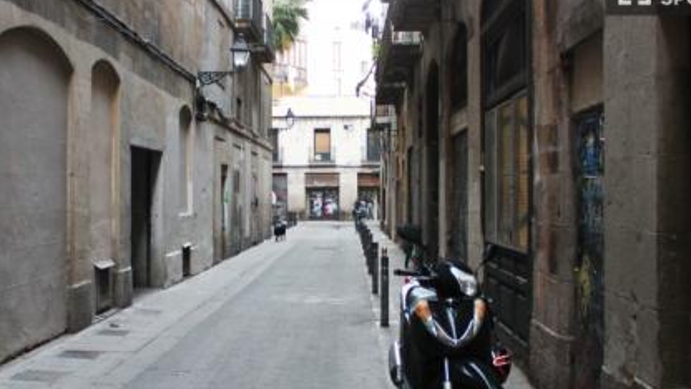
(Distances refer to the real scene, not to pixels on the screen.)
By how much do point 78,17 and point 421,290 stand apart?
672 centimetres

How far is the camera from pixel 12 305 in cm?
848

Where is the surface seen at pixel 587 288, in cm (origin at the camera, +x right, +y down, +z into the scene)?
(189, 74, 629)

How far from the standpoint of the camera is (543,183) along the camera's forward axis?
7116 mm

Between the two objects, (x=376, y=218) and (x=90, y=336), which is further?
(x=376, y=218)

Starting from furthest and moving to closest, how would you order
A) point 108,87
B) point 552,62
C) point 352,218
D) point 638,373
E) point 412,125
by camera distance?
point 352,218 > point 412,125 > point 108,87 > point 552,62 > point 638,373

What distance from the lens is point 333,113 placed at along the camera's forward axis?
181ft

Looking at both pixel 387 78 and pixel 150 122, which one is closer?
pixel 150 122

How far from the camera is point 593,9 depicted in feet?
19.3

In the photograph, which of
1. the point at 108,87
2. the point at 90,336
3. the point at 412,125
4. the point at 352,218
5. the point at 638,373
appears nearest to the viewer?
the point at 638,373

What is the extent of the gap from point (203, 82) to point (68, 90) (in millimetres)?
8003

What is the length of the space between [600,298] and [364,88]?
54.1m

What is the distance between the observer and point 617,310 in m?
5.33

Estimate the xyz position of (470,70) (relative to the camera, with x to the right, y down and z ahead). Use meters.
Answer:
(1.68, -1.66, 10.70)

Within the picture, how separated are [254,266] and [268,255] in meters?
4.05

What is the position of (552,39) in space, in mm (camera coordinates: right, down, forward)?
(1808, -1361, 7005)

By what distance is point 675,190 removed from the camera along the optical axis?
4675 millimetres

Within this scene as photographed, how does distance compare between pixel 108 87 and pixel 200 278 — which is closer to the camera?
pixel 108 87

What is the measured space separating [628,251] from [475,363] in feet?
3.97

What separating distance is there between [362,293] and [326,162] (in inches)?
1579

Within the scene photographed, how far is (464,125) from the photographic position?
11994 mm

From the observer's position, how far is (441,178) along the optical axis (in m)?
14.5

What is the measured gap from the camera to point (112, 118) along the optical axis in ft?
39.7
